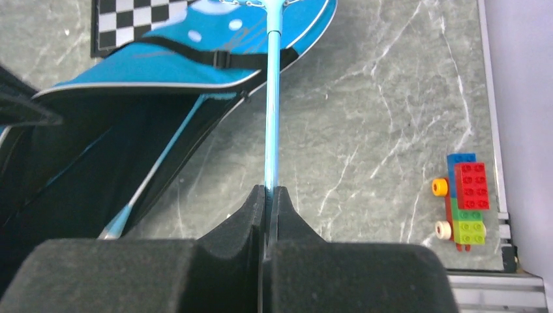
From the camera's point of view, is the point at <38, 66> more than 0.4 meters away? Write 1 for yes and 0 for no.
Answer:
1
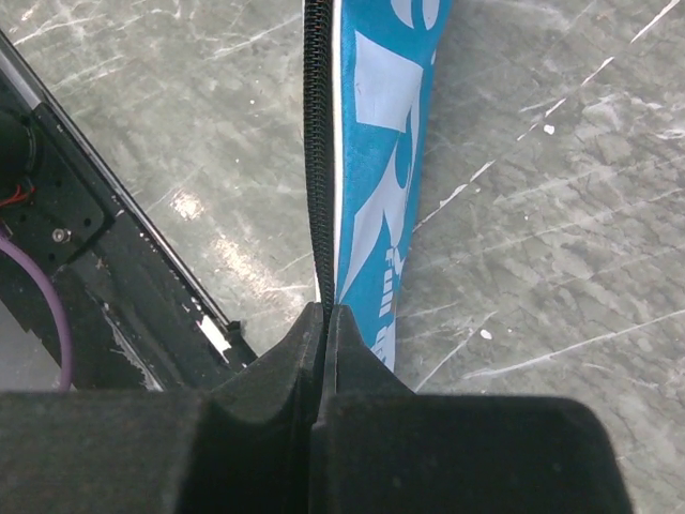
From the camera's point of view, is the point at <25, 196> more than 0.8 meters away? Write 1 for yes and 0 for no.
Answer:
0
